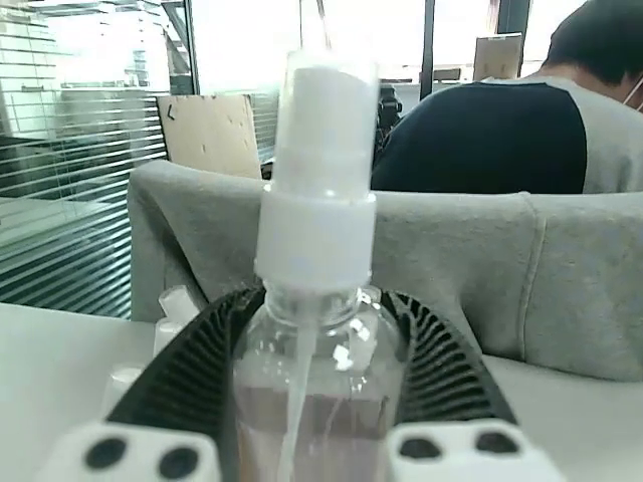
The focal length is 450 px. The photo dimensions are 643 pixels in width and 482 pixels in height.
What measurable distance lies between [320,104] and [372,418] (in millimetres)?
71

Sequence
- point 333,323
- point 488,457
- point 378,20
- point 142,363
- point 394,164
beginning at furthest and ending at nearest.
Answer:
point 378,20 → point 394,164 → point 142,363 → point 333,323 → point 488,457

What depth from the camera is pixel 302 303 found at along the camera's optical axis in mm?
103

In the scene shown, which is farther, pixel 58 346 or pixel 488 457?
pixel 58 346

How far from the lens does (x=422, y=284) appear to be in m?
0.34

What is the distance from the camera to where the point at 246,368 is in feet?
0.35

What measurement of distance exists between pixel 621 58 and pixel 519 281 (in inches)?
16.97

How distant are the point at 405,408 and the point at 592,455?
1.102 feet

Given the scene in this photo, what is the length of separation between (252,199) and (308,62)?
280 mm

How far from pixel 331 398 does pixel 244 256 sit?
31.3cm

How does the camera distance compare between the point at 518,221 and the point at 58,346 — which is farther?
the point at 58,346

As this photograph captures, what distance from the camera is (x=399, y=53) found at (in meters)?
2.22

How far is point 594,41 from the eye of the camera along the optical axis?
590 mm

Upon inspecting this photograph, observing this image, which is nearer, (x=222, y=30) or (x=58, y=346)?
(x=58, y=346)

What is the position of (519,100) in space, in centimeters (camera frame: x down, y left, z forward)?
(-17.0, -23.1, 55.0)

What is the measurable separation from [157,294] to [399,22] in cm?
208.6

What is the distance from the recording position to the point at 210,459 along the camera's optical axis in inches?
2.83

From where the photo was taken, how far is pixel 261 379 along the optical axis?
105 mm

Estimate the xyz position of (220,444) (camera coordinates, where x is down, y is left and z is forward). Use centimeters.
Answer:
(3.6, 1.9, 8.0)

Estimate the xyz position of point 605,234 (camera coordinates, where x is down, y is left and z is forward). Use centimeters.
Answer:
(-0.4, -17.7, 29.2)

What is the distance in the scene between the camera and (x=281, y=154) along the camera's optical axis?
0.10m

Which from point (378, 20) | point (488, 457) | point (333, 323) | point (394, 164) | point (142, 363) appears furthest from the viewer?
point (378, 20)

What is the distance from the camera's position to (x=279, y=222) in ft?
0.32
